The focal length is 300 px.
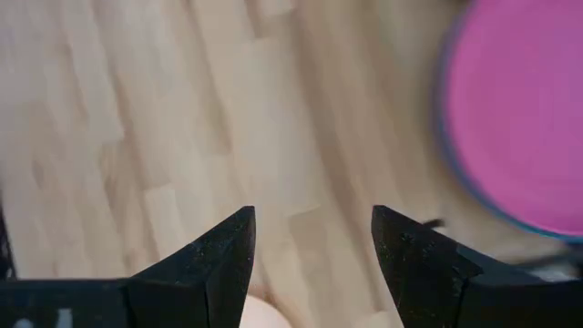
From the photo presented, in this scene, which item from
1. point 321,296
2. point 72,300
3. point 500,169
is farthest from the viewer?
point 321,296

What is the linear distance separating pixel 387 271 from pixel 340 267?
0.317m

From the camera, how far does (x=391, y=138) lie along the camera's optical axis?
0.397 m

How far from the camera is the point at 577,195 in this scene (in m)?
0.213

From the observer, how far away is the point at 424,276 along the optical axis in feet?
0.240

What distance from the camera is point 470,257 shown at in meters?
0.067

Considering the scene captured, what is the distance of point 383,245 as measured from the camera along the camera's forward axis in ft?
0.314

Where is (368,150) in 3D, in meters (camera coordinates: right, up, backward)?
(0.106, 0.020, -0.397)

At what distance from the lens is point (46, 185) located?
41.0 cm

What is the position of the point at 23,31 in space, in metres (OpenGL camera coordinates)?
(-0.382, 0.193, -0.420)

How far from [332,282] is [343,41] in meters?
0.328

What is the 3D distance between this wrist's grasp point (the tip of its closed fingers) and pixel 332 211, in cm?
29.4

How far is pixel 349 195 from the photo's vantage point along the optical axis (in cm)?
39.6

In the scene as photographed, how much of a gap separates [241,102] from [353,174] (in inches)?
7.15

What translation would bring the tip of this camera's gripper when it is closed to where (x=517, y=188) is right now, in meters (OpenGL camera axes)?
(0.157, 0.002, -0.104)

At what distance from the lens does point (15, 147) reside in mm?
414

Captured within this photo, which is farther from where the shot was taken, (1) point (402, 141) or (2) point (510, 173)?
(1) point (402, 141)

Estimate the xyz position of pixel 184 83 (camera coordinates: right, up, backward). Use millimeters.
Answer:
(-146, 115, -410)

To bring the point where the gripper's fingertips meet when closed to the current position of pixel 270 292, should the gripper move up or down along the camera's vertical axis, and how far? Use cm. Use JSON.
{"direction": "down", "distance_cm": 15.0}

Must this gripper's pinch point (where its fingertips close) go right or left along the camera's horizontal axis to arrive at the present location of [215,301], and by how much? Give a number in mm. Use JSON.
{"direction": "left", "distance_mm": 27}

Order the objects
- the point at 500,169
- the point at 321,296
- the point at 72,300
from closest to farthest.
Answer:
the point at 72,300
the point at 500,169
the point at 321,296

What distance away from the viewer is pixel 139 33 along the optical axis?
41.5 centimetres

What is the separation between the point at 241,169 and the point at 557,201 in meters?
0.323

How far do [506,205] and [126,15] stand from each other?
502 millimetres

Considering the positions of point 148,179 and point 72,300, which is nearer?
point 72,300

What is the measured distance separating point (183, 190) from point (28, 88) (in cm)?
26.9
